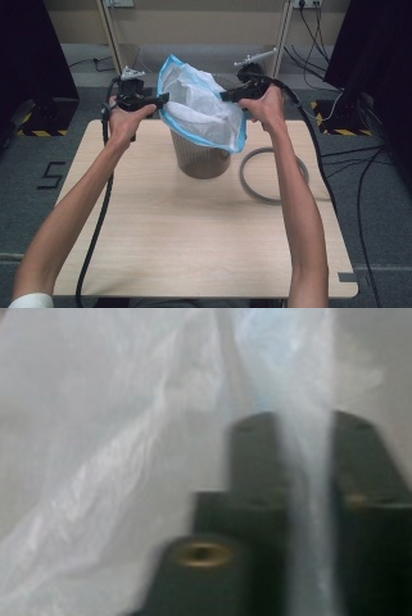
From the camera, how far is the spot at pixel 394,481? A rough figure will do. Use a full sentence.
The spot at pixel 394,481 appears at a camera distance of 82 mm.
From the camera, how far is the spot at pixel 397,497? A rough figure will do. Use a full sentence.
The spot at pixel 397,497 appears at a camera distance of 78 mm.
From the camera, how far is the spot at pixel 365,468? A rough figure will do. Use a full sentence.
The spot at pixel 365,468 appears at a camera distance of 85 mm.
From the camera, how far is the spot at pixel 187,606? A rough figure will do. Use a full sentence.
The spot at pixel 187,606 appears at a camera distance of 64 mm.
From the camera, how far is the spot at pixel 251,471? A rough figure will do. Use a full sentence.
The spot at pixel 251,471 appears at a camera distance of 88 mm.
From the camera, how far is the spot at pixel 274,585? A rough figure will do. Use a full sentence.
The spot at pixel 274,585 appears at a camera distance of 79 mm.
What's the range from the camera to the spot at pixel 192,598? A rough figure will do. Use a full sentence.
Seen from the camera, the spot at pixel 192,598 lies at a depth of 65 mm.
